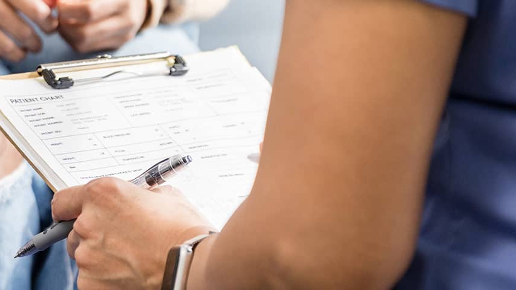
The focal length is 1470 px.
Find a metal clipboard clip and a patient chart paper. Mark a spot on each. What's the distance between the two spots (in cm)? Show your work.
Metal clipboard clip: at (109, 62), depth ≈ 119.1 cm
Patient chart paper: at (148, 126), depth ≈ 111.6 cm
Offset in the image plane ≈ 6.1 cm
Depth offset = 119.1 - 111.6 = 7.5 cm
Straight-line distance = √(offset in the image plane² + depth offset²) = √(6.1² + 7.5²) = 9.7 cm
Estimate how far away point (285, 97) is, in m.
0.790
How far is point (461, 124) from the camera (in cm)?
82.3
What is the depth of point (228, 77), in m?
1.228
